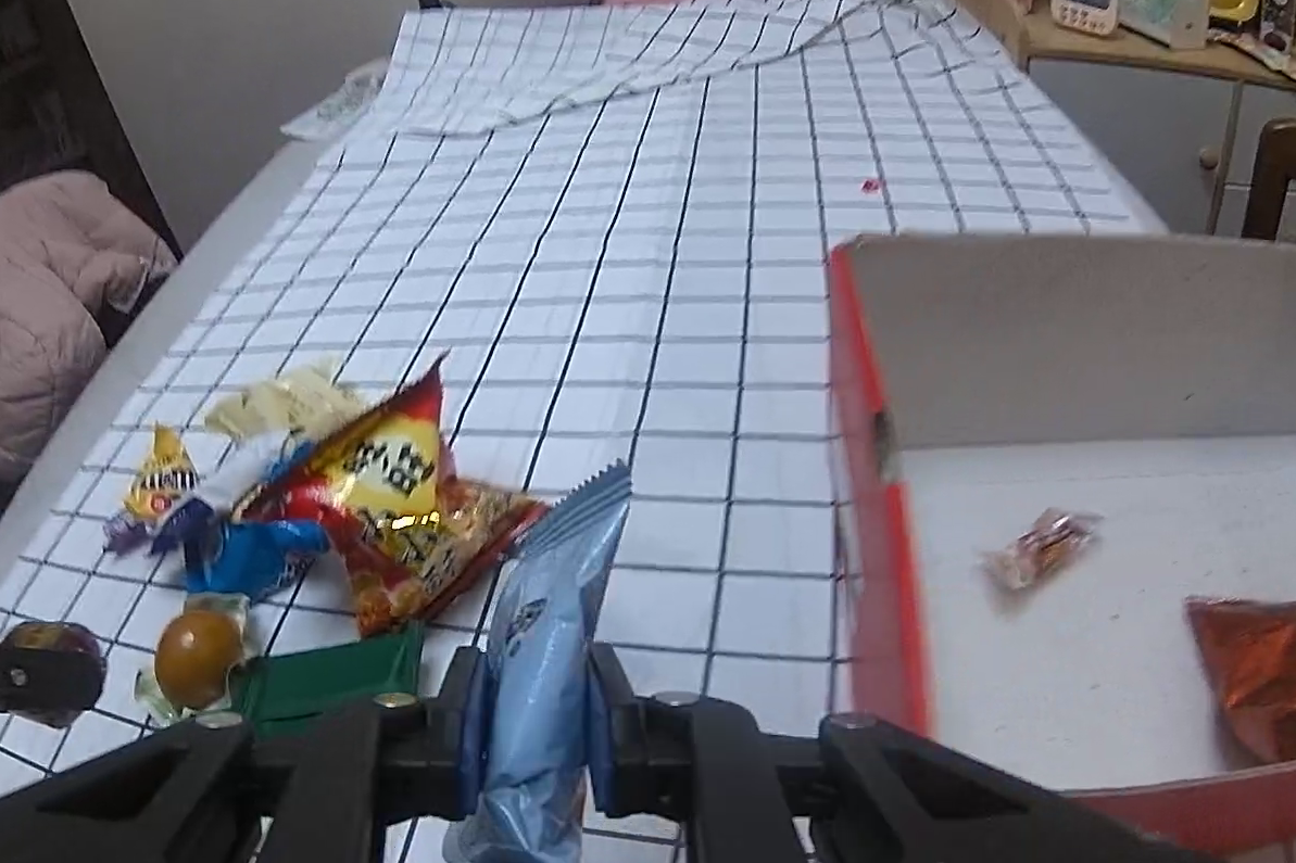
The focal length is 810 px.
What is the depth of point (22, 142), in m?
2.774
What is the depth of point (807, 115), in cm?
60.9
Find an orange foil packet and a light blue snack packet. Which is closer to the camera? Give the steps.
Orange foil packet: pixel (410, 527), depth ≈ 30.4 cm
Light blue snack packet: pixel (525, 830), depth ≈ 11.0 cm
Depths: 11.0 < 30.4
Closer to the camera: light blue snack packet
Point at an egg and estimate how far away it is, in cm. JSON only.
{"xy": [199, 649], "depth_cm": 31.8}
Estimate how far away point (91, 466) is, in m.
0.476
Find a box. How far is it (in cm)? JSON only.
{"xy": [1224, 400], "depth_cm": 28.0}
